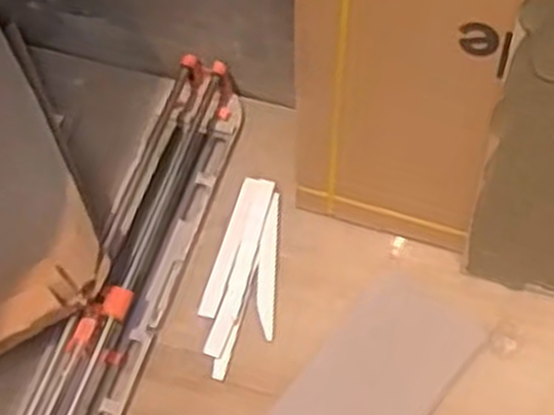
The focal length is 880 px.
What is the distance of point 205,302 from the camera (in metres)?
1.366

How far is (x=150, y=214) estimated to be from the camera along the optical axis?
1.410m

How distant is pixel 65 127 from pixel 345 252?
19.91 inches

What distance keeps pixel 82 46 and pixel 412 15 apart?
2.287 ft

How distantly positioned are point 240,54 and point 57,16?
0.312m

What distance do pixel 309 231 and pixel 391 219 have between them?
0.444 ft

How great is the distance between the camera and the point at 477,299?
4.340 feet

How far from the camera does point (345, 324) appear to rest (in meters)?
1.336

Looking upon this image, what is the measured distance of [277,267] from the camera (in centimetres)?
137.7

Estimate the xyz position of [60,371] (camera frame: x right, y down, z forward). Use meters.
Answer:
(-0.298, 0.229, 1.258)

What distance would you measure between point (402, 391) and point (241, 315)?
0.269m

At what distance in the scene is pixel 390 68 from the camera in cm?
115.3

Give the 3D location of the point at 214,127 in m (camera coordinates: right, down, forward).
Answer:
(-0.099, -0.131, 1.466)

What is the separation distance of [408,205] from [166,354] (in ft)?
1.401

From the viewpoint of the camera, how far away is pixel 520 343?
1286 mm

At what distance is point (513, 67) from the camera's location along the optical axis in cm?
104.9

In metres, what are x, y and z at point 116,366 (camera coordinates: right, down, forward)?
(-0.231, 0.233, 1.308)

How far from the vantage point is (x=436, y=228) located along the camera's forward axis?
1323 mm
